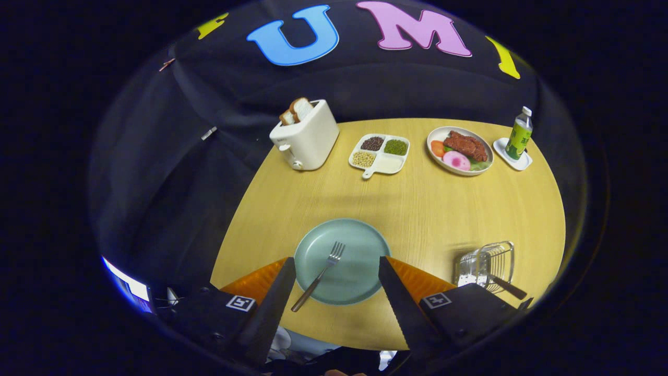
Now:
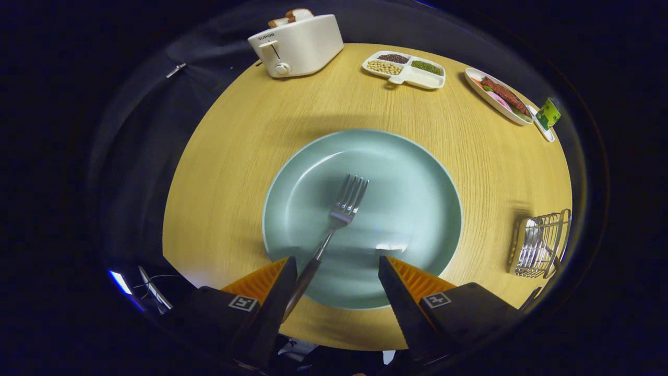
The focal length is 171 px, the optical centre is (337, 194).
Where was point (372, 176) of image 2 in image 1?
[348, 243]
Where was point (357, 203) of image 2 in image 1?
[340, 255]
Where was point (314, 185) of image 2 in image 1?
[318, 248]
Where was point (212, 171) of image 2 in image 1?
[259, 235]
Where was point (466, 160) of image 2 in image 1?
[411, 224]
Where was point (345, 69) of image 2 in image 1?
[339, 162]
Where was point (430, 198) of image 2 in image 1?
[379, 252]
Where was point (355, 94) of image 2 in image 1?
[343, 188]
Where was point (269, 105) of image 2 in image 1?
[292, 194]
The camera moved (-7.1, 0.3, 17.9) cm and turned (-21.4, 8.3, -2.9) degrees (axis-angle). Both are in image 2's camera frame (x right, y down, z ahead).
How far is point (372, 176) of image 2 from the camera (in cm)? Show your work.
Match in image 1: (348, 243)
Lens distortion: too large to triangulate
Depth by eye ≈ 18.4 cm
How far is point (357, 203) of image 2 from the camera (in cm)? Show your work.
Match in image 1: (340, 255)
Lens distortion: too large to triangulate
Depth by eye ≈ 17.8 cm
